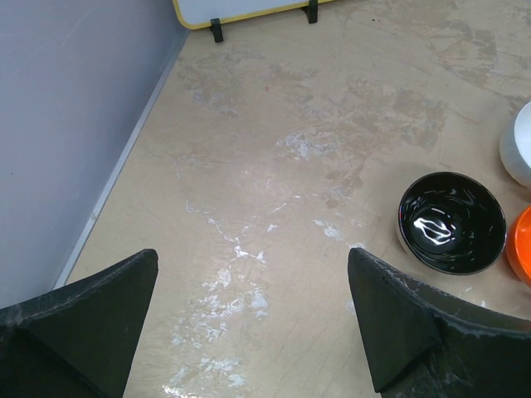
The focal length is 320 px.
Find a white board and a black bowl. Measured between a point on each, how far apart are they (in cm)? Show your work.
White board: at (194, 12), depth ≈ 45.0 cm
Black bowl: at (452, 225), depth ≈ 37.6 cm
Offset across the image ≈ 43.6 cm
Depth offset = 45.0 - 37.6 = 7.4 cm
Total distance = √(offset across the image² + depth offset²) = √(43.6² + 7.4²) = 44.2 cm
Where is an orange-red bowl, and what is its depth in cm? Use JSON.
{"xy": [517, 254], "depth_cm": 33.2}
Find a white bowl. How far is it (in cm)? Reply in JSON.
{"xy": [515, 144], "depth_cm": 35.6}
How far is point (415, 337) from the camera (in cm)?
8.1
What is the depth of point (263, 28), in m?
0.488
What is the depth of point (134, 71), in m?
0.455
